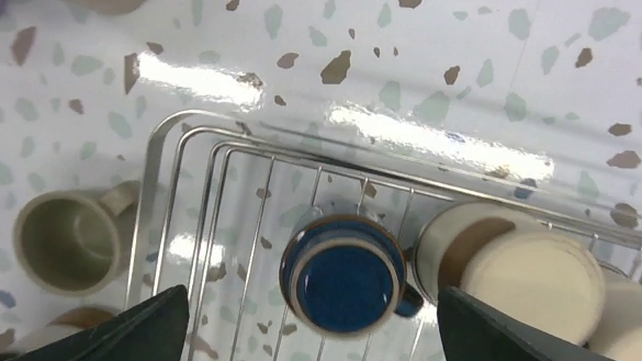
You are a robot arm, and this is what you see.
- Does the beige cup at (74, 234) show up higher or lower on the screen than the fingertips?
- Higher.
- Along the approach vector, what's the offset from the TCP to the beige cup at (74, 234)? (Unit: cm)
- About 11.6 cm.
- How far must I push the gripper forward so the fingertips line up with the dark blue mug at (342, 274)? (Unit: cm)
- About 3.5 cm.
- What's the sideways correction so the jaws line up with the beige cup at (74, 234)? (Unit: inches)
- 6.6 in left.
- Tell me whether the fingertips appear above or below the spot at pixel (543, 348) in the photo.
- Above.
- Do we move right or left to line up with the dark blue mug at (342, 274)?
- Right.
